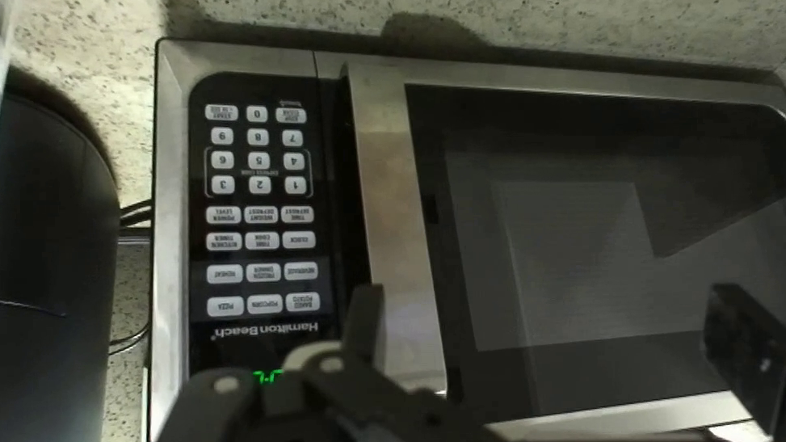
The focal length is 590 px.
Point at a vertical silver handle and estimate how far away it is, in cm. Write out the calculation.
Position in the image: (410, 364)
Endpoints: (366, 230), (423, 224)
Size in the image = √((423 - 366)² + (230 - 224)²) = 57 px
Actual size ≈ 2.9 cm
Distance from the camera = focal length · actual size / size in the image = 590 · 2.9 / 57 = 30.0 cm
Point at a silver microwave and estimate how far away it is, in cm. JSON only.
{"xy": [547, 198], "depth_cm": 37.6}
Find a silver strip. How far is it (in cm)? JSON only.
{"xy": [191, 61], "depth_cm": 34.1}
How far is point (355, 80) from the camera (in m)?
0.322
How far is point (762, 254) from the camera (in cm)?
41.7
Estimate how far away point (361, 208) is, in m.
0.298
